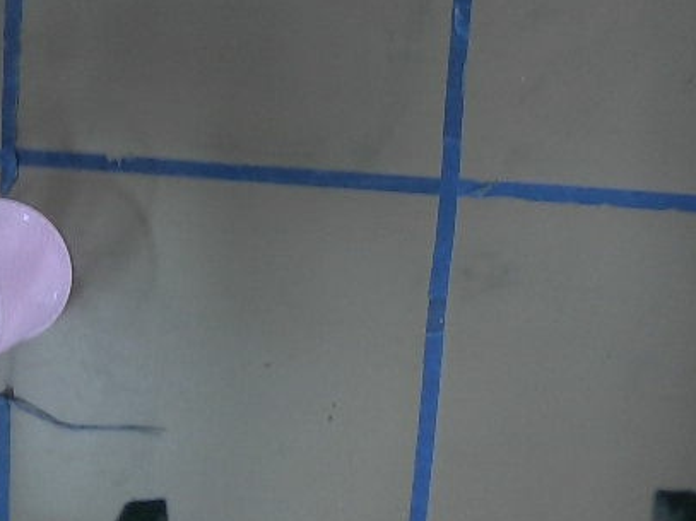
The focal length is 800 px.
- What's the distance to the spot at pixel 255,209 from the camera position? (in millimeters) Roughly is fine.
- 448mm
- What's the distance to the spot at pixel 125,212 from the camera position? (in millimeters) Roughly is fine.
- 451mm
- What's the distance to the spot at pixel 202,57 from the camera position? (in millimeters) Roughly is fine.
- 435mm
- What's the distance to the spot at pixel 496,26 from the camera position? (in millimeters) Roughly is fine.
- 427mm
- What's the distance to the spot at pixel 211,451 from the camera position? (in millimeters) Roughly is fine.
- 474mm
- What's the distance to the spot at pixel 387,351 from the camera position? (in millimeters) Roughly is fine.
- 460mm
